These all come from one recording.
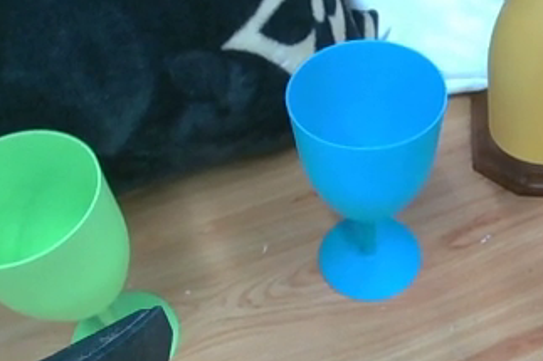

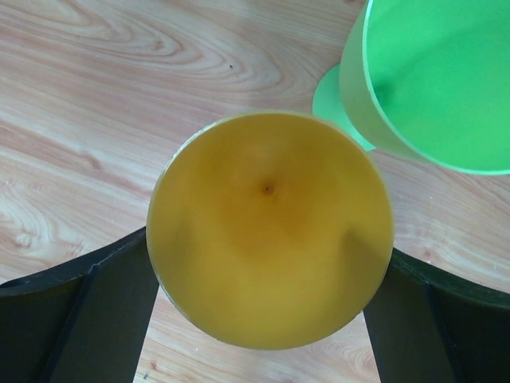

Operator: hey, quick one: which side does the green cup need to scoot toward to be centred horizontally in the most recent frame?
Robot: Left.
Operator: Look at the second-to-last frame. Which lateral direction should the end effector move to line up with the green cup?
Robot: Left.
